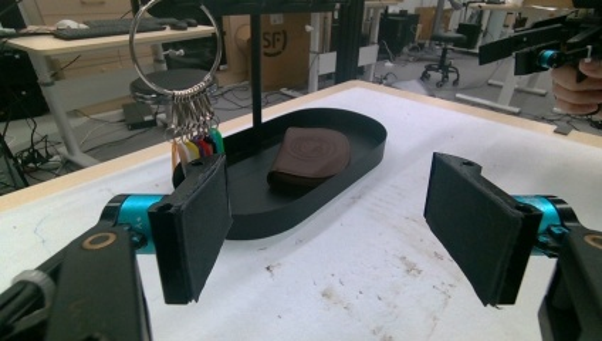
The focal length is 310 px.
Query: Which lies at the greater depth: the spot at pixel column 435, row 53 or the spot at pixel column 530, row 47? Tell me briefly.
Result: the spot at pixel column 435, row 53
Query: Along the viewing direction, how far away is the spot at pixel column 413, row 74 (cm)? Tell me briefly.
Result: Roughly 316 cm.
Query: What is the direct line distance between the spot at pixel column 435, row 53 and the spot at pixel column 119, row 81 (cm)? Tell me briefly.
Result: 359 cm
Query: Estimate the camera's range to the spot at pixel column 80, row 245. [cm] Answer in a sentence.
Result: I'd say 6 cm.
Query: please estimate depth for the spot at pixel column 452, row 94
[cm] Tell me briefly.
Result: Somewhere near 269 cm.
